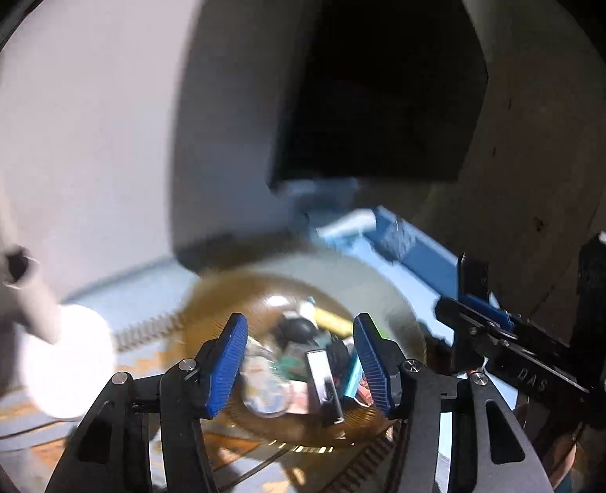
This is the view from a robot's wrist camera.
[request] Please tell me whether the point at (268, 212) or the point at (287, 116) is farther from the camera.
[reply] The point at (268, 212)
[request] Please tell me whether the point at (285, 211) or the point at (308, 329) is farther from the camera.
[reply] The point at (285, 211)
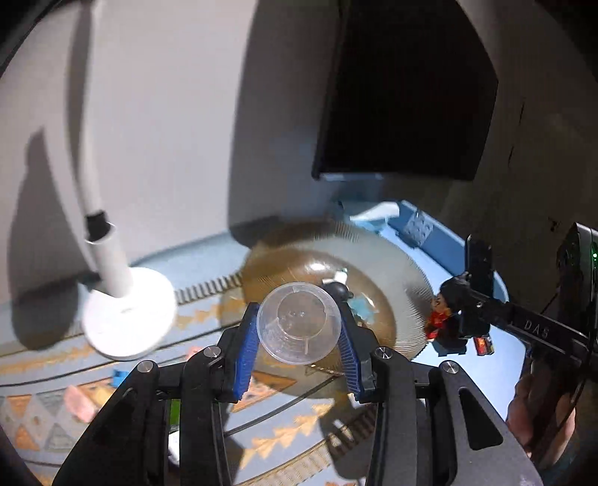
[request] Please tell me whether the point at (269, 236) or the point at (164, 414) is farther from the camera.
[reply] The point at (269, 236)
[request] Please tell me whether the point at (235, 346) or the point at (295, 147) is farther from the camera.
[reply] The point at (295, 147)
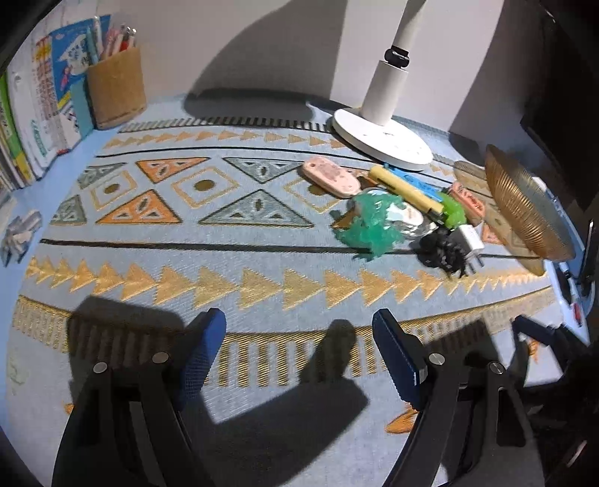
[request] Please tell me whether the point at (305, 297) or the point at (270, 148) is farther from the camera.
[reply] The point at (270, 148)
[request] Please tell me whether the point at (354, 133) or the point at (413, 108) is farther from the camera.
[reply] The point at (413, 108)
